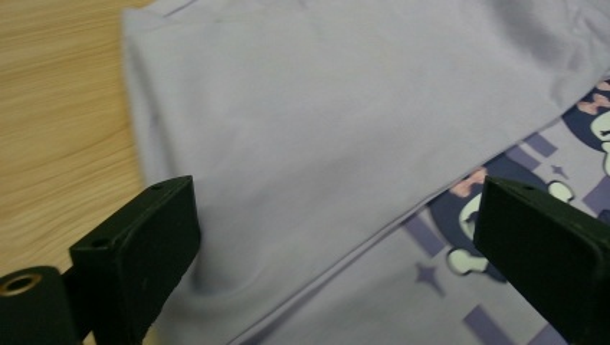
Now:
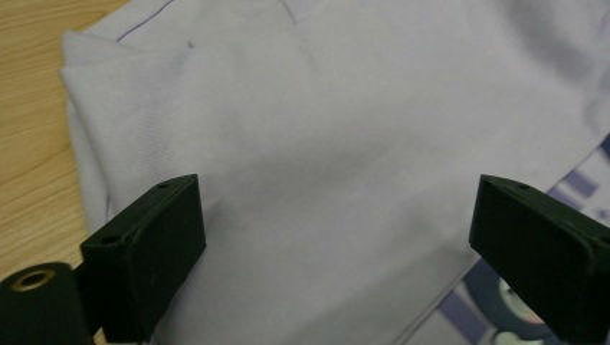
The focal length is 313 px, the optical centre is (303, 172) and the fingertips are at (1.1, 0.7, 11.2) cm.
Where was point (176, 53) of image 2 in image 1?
[210, 26]
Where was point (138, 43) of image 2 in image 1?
[181, 19]
